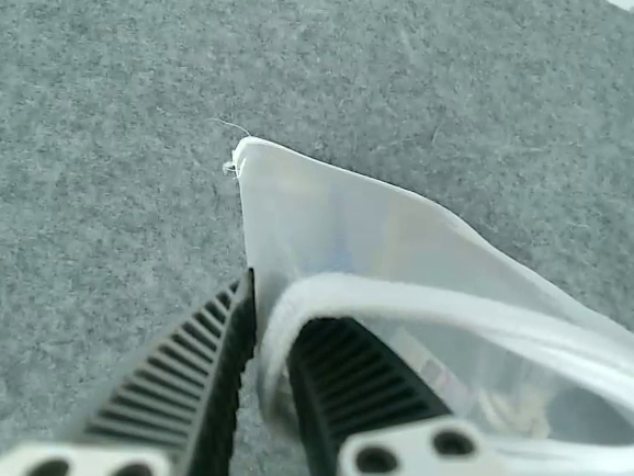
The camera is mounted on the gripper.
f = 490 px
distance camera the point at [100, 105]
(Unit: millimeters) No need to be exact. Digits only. 272
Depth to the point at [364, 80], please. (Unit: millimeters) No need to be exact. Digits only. 303
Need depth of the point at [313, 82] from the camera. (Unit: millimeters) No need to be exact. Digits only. 298
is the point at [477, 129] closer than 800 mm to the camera Yes.
